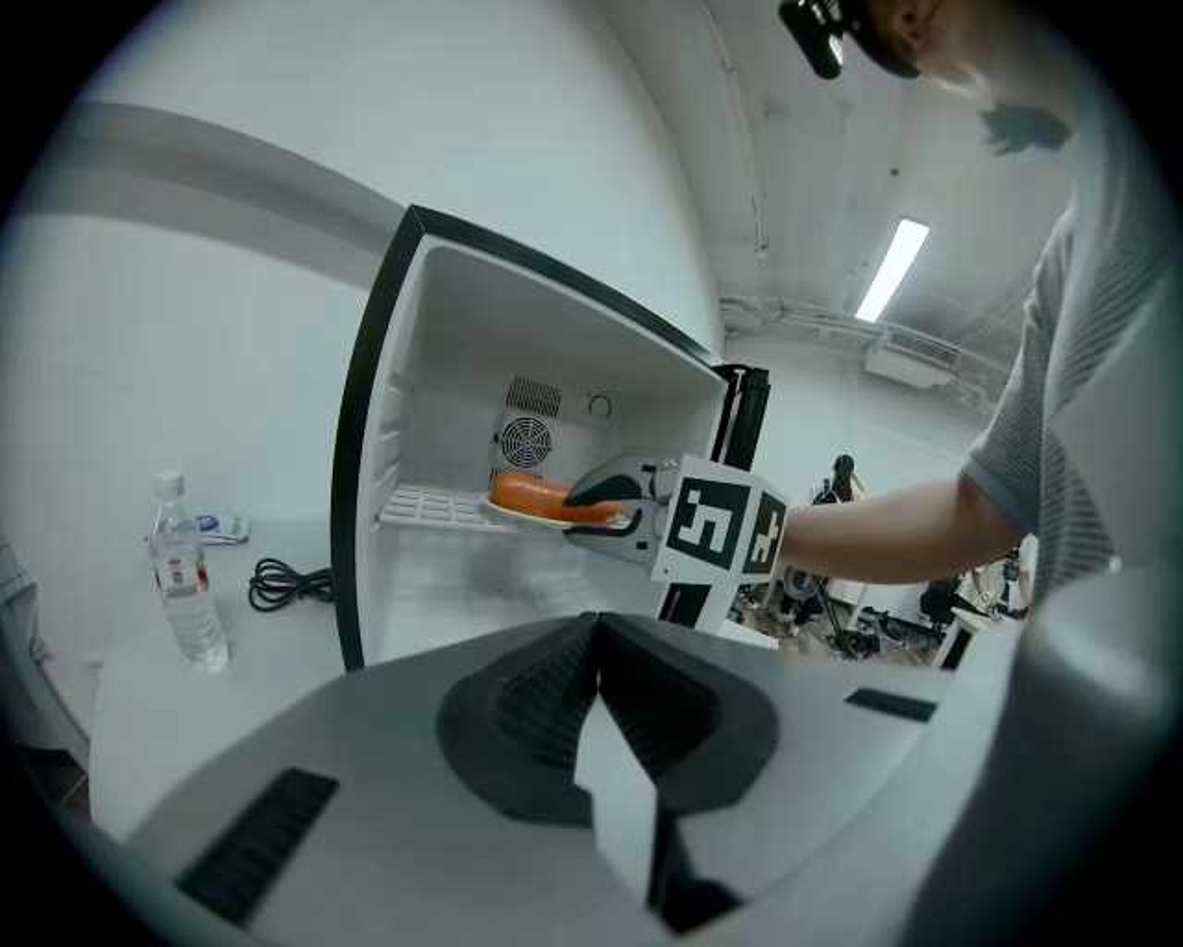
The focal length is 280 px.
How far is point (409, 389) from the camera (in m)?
0.280
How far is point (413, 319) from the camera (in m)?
0.193
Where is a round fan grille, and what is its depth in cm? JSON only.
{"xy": [524, 439], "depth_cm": 43.5}
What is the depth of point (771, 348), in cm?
306.4
